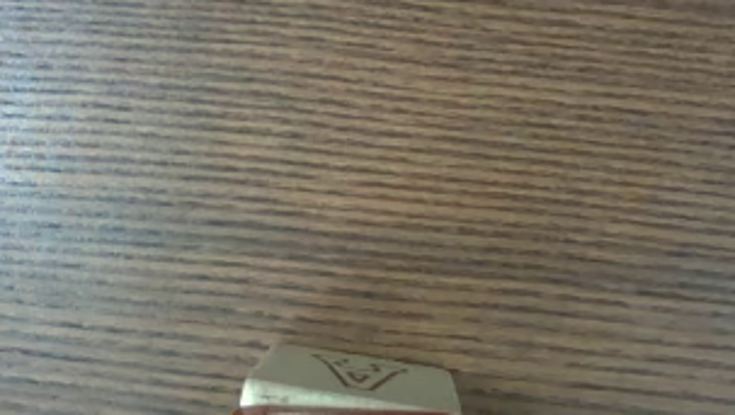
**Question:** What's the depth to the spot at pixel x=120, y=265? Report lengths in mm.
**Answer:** 138 millimeters

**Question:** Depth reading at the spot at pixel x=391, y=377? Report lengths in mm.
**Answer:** 125 millimeters

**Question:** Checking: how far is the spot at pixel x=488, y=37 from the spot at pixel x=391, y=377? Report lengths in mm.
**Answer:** 59 millimeters

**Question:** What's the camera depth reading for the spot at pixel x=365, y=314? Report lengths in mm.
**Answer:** 136 millimeters

